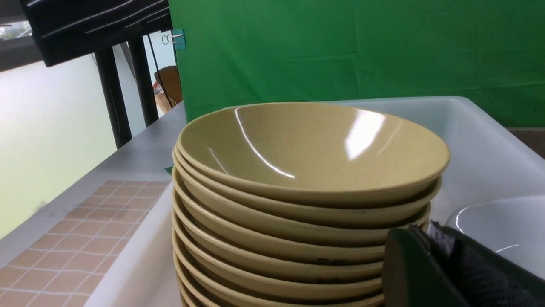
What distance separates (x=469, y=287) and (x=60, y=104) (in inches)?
64.79

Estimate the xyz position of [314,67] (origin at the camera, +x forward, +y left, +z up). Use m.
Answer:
(0.679, -0.071, 0.160)

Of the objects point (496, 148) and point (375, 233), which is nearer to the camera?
point (375, 233)

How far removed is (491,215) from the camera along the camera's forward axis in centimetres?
32.4

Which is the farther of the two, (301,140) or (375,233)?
(301,140)

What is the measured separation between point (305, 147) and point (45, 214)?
46.1 centimetres

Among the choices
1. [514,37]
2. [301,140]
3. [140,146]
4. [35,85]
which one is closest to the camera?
[301,140]

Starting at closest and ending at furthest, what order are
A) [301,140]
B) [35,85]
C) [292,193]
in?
[292,193] → [301,140] → [35,85]

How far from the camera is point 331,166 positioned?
1.294 ft

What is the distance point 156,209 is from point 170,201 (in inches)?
0.61

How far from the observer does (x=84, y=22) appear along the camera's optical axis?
75.3cm

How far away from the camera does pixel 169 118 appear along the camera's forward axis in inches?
42.44

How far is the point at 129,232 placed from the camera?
0.557 m

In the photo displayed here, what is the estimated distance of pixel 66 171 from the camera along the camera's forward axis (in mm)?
1500

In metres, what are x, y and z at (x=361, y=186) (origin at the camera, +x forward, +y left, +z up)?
(0.360, -0.082, -0.027)

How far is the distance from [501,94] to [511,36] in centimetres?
9.5

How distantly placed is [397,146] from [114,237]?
409 mm

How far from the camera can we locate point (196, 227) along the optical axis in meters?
0.261

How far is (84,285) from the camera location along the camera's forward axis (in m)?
0.455

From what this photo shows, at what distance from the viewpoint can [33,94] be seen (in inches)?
53.72

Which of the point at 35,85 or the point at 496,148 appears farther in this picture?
the point at 35,85

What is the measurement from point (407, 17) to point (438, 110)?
6.26 inches

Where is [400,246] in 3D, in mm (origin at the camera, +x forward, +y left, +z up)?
(103, -34, -24)
